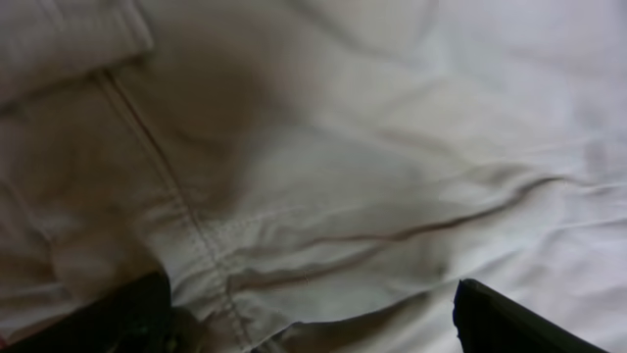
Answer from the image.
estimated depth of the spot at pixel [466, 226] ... 11 cm
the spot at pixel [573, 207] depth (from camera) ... 12 cm
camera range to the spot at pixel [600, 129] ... 12 cm
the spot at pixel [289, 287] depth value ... 10 cm
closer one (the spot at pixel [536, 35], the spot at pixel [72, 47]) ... the spot at pixel [72, 47]
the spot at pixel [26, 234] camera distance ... 9 cm
